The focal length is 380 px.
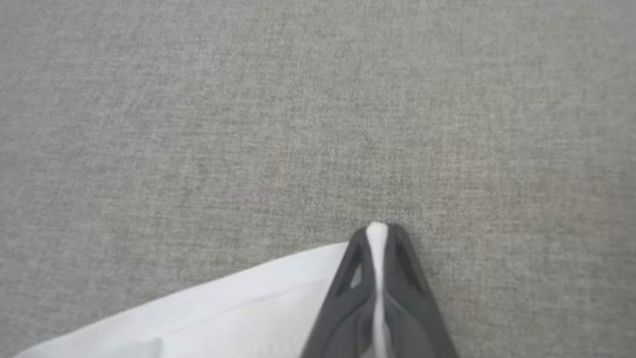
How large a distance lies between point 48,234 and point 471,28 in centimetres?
13.6

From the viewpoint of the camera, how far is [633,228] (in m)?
0.07

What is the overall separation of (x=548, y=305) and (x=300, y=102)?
8.2 centimetres

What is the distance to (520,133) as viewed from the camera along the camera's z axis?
9.0 cm

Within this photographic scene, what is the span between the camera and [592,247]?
75 mm

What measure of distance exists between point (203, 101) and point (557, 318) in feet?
0.36

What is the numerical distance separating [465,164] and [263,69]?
0.223ft

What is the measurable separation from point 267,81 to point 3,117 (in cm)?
9.6

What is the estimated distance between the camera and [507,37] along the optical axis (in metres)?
0.10

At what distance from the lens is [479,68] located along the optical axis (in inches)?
3.99

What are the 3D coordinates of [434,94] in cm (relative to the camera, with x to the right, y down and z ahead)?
(3.2, -2.3, 10.1)

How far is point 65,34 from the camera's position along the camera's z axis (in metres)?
0.15

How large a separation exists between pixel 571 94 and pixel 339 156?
62 mm

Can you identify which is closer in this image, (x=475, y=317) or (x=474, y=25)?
(x=475, y=317)

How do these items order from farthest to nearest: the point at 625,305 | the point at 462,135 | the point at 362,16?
the point at 362,16 > the point at 462,135 > the point at 625,305

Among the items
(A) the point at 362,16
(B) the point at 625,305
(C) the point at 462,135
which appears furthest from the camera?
(A) the point at 362,16

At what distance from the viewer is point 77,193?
0.398 feet

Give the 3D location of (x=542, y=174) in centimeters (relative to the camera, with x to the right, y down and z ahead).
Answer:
(5.4, -0.1, 8.4)

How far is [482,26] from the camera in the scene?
0.352 ft

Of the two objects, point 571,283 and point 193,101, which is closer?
point 571,283

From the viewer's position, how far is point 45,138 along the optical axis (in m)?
0.13

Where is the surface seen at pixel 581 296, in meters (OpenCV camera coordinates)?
(0.056, 0.025, 0.072)

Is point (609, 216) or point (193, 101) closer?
point (609, 216)
